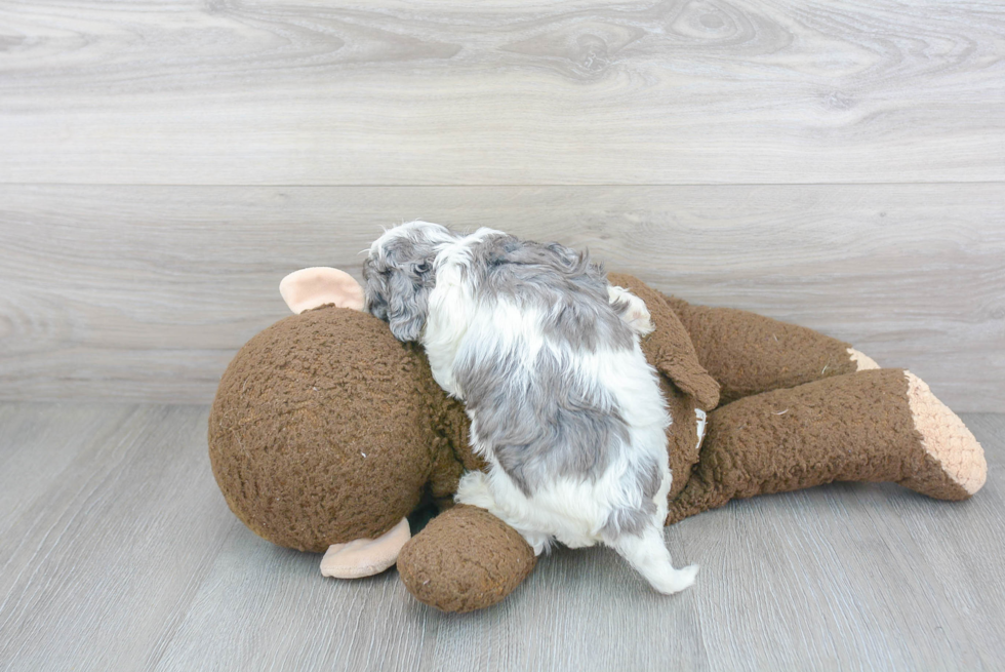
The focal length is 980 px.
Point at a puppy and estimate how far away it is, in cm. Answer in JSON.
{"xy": [538, 385], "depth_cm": 69.2}
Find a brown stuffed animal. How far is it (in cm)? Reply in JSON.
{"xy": [406, 441], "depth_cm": 73.7}
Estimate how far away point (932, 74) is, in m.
0.84
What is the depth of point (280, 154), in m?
0.90
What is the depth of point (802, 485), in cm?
82.0
